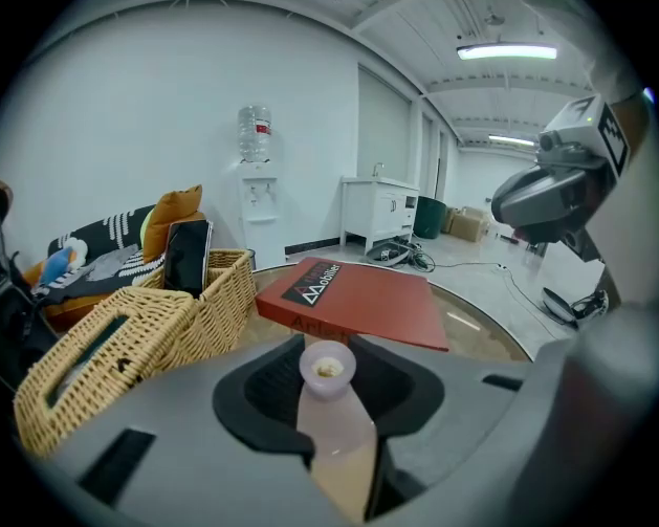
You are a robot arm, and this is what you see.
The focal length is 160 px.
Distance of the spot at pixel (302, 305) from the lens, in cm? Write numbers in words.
twenty-one centimetres

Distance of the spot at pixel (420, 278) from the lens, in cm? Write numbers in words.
twenty-seven centimetres

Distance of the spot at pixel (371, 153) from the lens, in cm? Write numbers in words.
one hundred ninety centimetres

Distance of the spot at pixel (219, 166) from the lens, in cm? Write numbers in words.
ninety-six centimetres

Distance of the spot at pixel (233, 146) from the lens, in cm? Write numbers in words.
ninety-six centimetres

